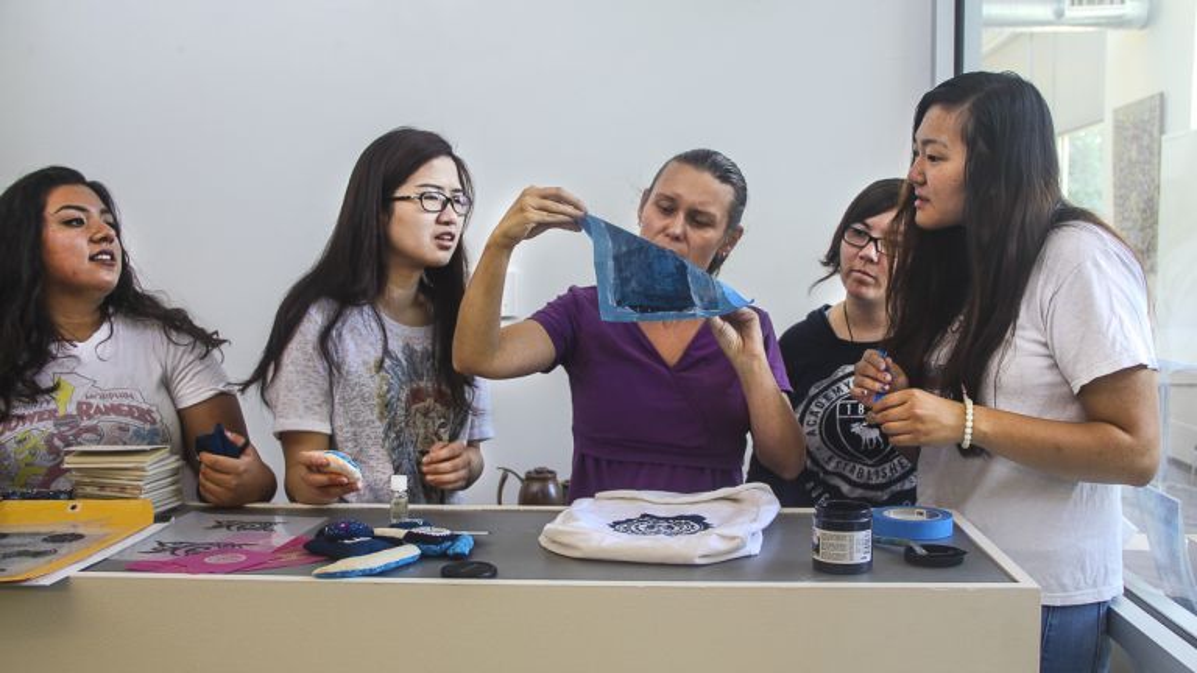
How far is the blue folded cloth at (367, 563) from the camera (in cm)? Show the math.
Edges: (313, 577), (421, 552)
True size ≈ 13.8 cm
Apparent size = sqrt((421 - 313)^2 + (577 - 552)^2) = 111 px
Focal length ≈ 970 px
Distance from the camera = focal length * true size / apparent size = 970 * 13.8 / 111 = 120.6 cm
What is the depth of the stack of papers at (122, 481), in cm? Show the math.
Edges: (61, 465), (183, 465)
True size ≈ 19.3 cm
Apparent size = 183 - 61 = 122 px
Distance from the camera = focal length * true size / apparent size = 970 * 19.3 / 122 = 153.5 cm
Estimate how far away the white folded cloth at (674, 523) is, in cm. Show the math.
Edges: (540, 532), (774, 519)
True size ≈ 32.2 cm
Apparent size = sqrt((774 - 540)^2 + (532 - 519)^2) = 234 px
Distance from the camera = focal length * true size / apparent size = 970 * 32.2 / 234 = 133.5 cm
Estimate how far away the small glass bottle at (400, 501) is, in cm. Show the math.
Edges: (399, 474), (399, 522)
True size ≈ 7.3 cm
Apparent size = 522 - 474 = 48 px
Distance from the camera = focal length * true size / apparent size = 970 * 7.3 / 48 = 147.5 cm
